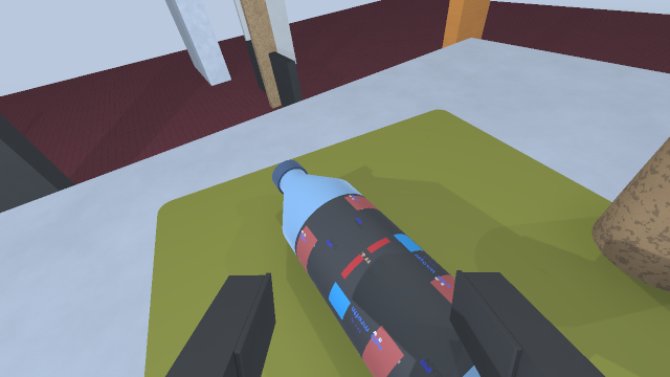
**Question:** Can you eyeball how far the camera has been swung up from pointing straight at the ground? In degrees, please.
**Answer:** About 47°.

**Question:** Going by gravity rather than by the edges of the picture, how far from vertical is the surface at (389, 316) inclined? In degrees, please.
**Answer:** About 60°.

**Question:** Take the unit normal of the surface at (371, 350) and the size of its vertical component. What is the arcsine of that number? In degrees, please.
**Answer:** About 25°.

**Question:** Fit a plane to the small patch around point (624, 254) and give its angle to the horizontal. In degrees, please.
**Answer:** About 89°.

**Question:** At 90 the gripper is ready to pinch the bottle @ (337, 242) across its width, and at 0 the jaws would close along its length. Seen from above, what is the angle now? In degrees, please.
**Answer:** About 57°.

